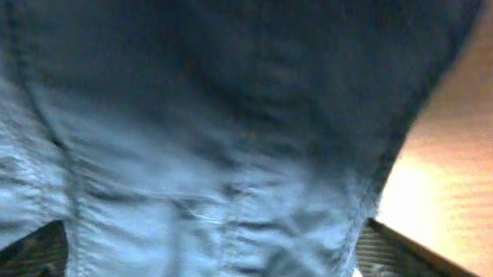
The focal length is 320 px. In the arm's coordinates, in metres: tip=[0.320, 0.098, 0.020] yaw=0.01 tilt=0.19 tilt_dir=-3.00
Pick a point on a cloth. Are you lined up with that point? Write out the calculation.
Cloth: at (168, 101)
Going straight down, the gripper lands at: (220, 201)
Gap right in the picture ≈ -0.019 m
Gap up in the picture ≈ 0.036 m
Picture right, in the arm's axes = (cos(yaw), sin(yaw)) = (cos(0.01), sin(0.01)) = (1.000, 0.010)
Picture up, in the arm's axes = (-sin(yaw), cos(yaw)) = (-0.010, 1.000)
Move = gap right × picture right + gap up × picture up = -0.019 × (1.000, 0.010) + 0.036 × (-0.010, 1.000) = (-0.019, 0.036) m
New position = tip + move = (0.320, 0.098) + (-0.019, 0.036) = (0.301, 0.134) m
Length of the move = √((-0.019)² + 0.036²) = 0.041 m
Lined up (within 0.02 m)? 0.041 ≥ 0.02, so no
